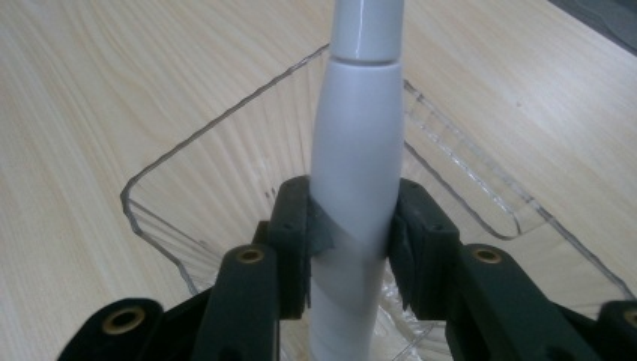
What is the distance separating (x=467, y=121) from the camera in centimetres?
23.8

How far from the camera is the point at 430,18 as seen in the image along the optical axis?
282 millimetres

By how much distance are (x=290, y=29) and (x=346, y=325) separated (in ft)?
0.803

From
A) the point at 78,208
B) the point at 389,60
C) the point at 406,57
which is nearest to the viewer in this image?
the point at 389,60

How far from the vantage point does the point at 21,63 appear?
0.838ft

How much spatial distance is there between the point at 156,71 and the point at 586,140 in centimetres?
32.4

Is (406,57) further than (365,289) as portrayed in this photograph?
Yes

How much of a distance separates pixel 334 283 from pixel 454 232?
0.127 ft

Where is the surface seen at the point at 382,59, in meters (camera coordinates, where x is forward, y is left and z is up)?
(0.075, -0.015, 0.028)

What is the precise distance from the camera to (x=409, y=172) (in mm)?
221

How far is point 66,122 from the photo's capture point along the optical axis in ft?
0.764

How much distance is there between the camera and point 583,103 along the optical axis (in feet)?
0.810

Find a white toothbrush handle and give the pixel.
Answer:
(355,173)

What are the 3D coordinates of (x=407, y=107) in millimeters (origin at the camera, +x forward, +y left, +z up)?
(243, -67, 54)

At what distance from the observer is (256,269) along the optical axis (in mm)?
65

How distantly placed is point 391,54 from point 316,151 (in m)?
0.030

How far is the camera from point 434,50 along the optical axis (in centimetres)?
26.7

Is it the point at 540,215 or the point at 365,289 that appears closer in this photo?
the point at 365,289
